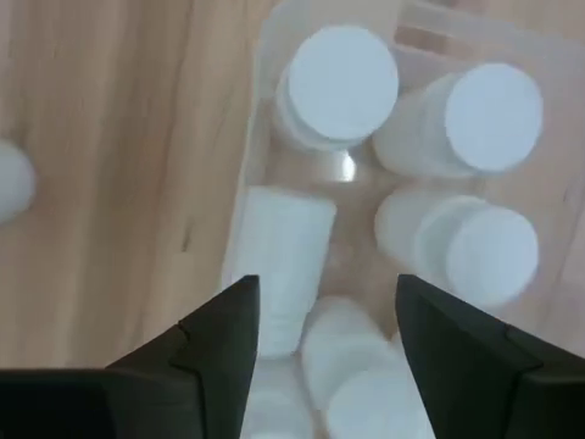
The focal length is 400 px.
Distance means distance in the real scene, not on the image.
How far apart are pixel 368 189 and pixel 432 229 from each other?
0.064m

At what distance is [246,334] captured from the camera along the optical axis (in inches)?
3.41

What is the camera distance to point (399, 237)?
16.8 centimetres

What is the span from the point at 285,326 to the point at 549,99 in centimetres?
18.2

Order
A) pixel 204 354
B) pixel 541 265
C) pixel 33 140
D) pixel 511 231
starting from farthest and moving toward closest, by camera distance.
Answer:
pixel 541 265 → pixel 33 140 → pixel 511 231 → pixel 204 354

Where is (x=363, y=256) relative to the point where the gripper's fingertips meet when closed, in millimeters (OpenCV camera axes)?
(28, 1, 102)

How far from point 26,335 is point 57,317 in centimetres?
1.9

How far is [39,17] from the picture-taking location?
0.178 metres

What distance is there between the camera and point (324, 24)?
7.56 inches

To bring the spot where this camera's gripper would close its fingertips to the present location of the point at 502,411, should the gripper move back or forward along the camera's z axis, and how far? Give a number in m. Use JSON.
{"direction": "back", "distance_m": 0.049}

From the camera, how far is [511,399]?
0.192 ft

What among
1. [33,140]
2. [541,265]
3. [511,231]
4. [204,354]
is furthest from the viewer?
[541,265]

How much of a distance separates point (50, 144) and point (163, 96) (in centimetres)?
5.8

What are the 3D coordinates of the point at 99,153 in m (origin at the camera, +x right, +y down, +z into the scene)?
(-0.093, -0.032, 0.190)

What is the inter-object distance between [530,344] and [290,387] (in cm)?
10.8

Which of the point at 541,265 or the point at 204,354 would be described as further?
the point at 541,265

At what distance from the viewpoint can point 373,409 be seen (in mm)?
142

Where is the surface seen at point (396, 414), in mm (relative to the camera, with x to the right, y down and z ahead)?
(38, 71, 143)

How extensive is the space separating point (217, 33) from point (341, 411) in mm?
172

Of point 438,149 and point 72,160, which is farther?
point 72,160

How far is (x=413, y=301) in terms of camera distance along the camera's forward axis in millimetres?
92

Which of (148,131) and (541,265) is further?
(541,265)

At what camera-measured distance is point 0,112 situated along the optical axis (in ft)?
0.599

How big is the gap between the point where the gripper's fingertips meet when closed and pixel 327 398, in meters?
0.056

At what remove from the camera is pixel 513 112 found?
0.432 feet

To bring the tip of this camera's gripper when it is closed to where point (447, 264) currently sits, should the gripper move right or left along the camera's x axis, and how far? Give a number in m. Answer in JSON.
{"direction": "right", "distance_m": 0.044}

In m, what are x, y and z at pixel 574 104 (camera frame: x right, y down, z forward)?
(0.152, -0.062, 0.212)
